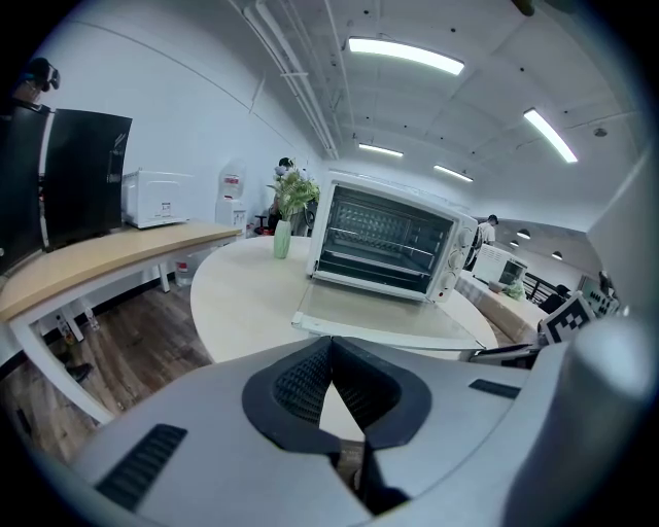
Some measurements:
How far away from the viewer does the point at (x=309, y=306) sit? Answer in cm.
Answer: 32.3 cm
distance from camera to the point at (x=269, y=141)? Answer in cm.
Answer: 232.8 cm
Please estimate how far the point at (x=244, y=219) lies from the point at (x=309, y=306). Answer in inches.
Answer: 91.3 in
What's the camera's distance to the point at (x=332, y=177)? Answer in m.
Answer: 0.325 m
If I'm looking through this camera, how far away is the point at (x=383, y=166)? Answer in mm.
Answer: 5029 mm
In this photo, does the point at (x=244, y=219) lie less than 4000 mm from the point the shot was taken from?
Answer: yes
